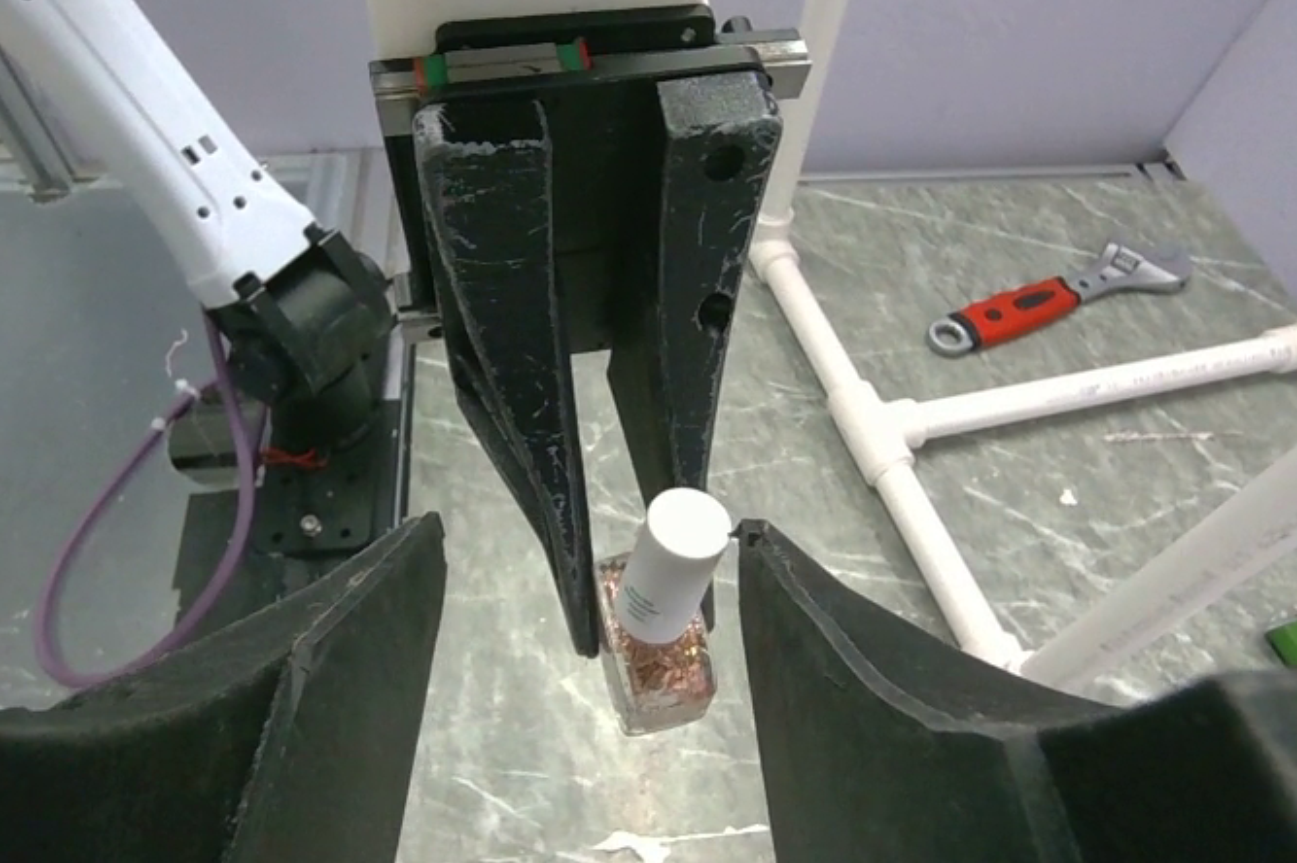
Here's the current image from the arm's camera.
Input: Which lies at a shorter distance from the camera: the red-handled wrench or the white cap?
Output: white cap
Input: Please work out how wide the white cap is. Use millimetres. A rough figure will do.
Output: 15
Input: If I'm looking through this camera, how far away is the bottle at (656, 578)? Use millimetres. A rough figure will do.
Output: 149
